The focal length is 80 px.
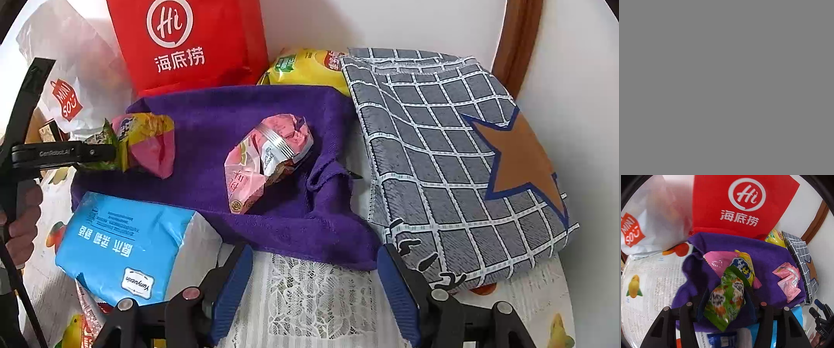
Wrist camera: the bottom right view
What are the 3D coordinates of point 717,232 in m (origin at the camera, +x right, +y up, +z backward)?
(-0.021, 0.090, -0.198)

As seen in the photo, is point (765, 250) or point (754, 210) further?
point (765, 250)

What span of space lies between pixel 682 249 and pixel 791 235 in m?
0.473

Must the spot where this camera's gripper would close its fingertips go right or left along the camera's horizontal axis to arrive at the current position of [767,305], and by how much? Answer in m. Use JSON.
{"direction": "right", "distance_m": 0.043}

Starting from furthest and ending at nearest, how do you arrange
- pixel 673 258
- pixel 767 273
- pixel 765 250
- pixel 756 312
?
pixel 765 250, pixel 767 273, pixel 673 258, pixel 756 312

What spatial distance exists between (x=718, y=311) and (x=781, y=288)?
0.640 ft

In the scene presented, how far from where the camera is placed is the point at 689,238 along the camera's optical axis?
167 mm

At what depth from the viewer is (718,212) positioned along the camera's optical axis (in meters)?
0.151

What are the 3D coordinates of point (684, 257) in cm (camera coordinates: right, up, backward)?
(-10.2, 2.4, -18.2)

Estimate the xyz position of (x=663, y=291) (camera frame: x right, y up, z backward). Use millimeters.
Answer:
(-131, -50, -128)

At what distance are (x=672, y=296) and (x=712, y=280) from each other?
0.297 feet

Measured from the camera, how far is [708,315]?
88mm

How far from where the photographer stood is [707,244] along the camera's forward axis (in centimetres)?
20.3

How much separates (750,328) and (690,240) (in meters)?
0.199

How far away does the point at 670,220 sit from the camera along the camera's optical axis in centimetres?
12.5

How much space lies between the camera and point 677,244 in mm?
192

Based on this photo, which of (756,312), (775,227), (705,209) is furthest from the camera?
(775,227)

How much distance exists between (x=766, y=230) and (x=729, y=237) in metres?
0.110

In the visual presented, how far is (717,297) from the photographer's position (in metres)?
0.093

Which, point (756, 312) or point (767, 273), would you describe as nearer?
point (756, 312)

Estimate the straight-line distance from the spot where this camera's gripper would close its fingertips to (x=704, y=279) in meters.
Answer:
0.053

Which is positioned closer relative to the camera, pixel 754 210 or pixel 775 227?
pixel 754 210

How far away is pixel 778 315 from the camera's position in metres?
0.060

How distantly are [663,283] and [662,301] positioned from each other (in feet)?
0.130

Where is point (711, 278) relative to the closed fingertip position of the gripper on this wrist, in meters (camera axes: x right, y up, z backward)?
(-0.029, 0.013, -0.038)

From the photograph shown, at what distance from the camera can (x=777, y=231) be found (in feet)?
0.943

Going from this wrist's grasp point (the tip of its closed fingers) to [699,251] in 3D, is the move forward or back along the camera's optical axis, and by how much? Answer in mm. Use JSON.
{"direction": "forward", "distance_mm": 34}
